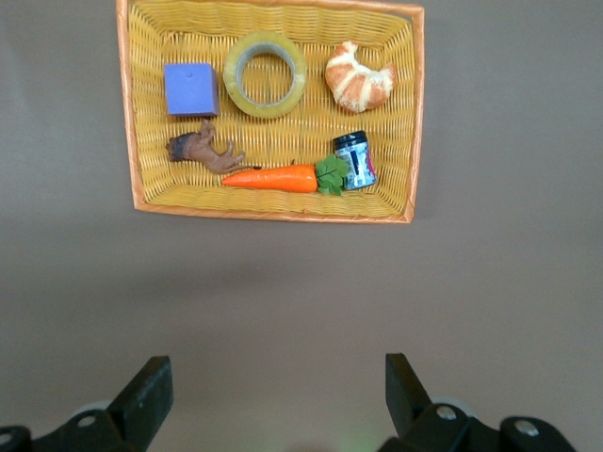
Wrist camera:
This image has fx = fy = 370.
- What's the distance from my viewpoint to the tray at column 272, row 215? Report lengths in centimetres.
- 51.0cm.
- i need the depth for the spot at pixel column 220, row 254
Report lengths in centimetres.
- 57.6cm.
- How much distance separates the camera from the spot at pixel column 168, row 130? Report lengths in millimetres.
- 537mm.
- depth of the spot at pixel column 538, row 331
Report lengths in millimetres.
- 620mm.
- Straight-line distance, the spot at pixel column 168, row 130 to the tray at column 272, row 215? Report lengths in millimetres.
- 203mm.
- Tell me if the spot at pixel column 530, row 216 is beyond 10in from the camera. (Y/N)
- Y.
